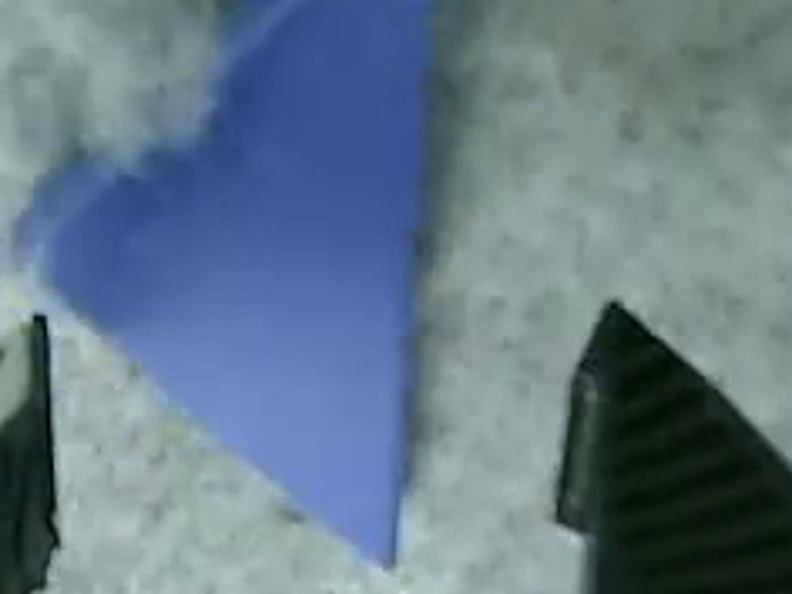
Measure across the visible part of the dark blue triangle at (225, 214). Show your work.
Real size ≈ 3.3 cm
Edges: (33, 200), (425, 230)
Apparent size = √((425 − 33)² + (230 − 200)²) = 393 px
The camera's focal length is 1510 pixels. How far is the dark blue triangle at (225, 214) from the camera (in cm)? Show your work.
Depth = focal length × real size / apparent size = 1510 × 3.3 / 393 = 12.7 cm
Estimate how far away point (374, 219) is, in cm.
12.7
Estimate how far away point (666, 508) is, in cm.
10.2
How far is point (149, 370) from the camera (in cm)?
13.2
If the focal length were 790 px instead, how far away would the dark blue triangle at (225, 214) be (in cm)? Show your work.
Depth = focal length × real size / apparent size = 790 × 3.3 / 393 = 6.6 cm
